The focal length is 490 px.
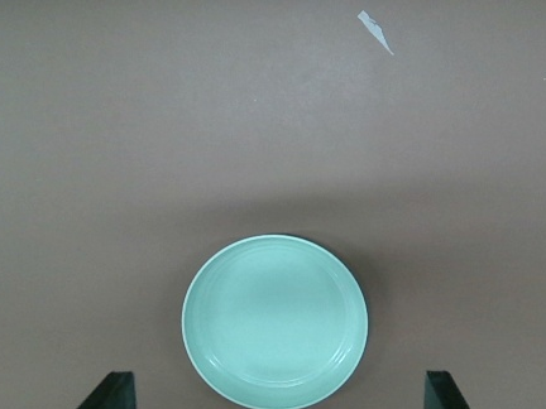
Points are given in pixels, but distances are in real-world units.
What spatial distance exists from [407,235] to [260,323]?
189 millimetres

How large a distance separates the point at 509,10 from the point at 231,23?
28.8cm

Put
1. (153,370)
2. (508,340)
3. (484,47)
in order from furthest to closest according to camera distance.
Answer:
(153,370) > (508,340) > (484,47)

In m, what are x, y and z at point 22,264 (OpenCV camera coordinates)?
(-0.279, 0.067, 0.569)

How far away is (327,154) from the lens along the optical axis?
1.706 ft

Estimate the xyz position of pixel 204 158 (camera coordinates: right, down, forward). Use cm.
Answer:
(-7.3, -4.9, 53.3)

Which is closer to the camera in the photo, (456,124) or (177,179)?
(456,124)

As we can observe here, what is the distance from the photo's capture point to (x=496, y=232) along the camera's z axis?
515 millimetres

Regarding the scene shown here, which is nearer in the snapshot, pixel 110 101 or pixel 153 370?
pixel 110 101

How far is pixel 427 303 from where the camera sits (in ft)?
1.749

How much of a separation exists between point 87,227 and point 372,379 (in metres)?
0.360

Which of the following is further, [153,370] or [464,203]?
[153,370]

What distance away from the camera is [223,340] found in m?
0.553

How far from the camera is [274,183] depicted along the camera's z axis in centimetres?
53.0

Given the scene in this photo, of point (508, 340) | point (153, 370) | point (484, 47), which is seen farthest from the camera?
point (153, 370)

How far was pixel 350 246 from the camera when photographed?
532 mm

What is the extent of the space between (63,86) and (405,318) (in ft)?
1.467

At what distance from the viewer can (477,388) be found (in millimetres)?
542

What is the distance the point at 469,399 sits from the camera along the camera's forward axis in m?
0.545

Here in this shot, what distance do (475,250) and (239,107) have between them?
11.76 inches

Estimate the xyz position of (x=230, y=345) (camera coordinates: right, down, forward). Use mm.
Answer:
(-46, 157, 553)

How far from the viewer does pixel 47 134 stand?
544 mm

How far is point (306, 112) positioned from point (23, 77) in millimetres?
303
